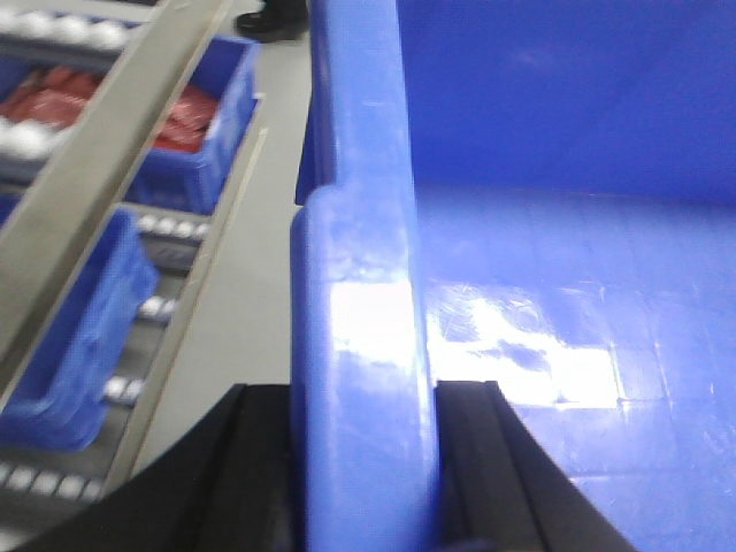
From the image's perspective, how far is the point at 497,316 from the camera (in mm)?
293

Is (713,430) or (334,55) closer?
(334,55)

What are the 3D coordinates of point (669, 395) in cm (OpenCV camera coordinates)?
(16.3, 7.5, 29.7)

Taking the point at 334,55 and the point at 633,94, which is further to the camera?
the point at 633,94

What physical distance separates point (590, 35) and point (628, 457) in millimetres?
199

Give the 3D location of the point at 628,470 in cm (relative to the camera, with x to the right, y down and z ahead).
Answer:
(13.2, 10.7, 27.8)

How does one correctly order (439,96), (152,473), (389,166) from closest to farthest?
(152,473) < (389,166) < (439,96)

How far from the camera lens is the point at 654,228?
33.7 cm

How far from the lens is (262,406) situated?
0.094 meters

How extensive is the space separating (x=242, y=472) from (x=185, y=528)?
1.3cm

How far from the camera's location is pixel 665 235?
33.6 centimetres

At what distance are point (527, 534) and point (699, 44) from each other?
0.244 m

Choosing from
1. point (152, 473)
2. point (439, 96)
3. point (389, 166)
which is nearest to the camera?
point (152, 473)

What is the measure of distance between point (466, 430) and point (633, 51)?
21.5cm

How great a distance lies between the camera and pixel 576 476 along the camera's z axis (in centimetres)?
27.3

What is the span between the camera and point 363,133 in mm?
112

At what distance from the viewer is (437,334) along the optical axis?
0.292 metres

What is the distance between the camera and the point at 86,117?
394 millimetres

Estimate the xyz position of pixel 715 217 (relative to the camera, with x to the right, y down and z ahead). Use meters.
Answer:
(0.221, -0.020, 0.352)

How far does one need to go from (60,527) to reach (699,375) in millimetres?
324

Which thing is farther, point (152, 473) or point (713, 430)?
point (713, 430)

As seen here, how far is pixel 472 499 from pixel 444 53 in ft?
0.654

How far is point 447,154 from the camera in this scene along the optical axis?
0.984 ft
